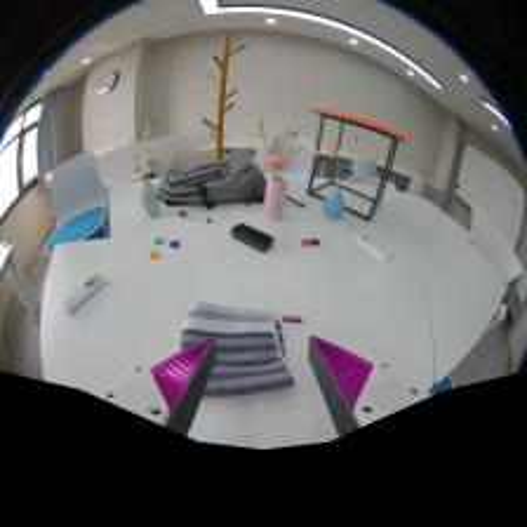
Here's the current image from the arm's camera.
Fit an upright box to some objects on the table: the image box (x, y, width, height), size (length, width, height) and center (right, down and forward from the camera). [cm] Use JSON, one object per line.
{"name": "striped cloth", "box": [181, 303, 113, 95], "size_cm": [19.6, 19.0, 3.0], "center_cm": [-5.7, 15.5, 35.6]}

